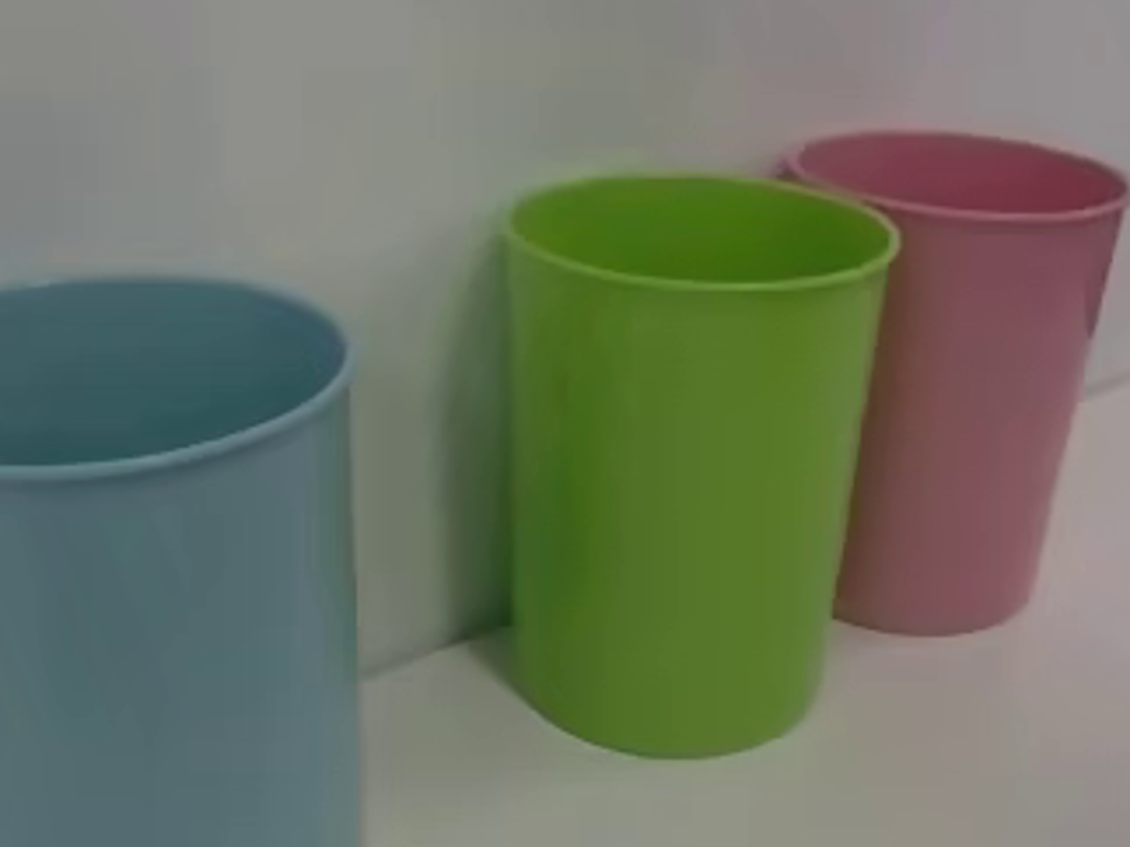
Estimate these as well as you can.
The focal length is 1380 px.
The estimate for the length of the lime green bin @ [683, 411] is 26.3 cm.
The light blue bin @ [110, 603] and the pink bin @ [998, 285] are 41.6 cm apart.
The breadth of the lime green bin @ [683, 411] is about 14.5 cm.
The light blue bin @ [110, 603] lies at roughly 38.5 cm from the camera.
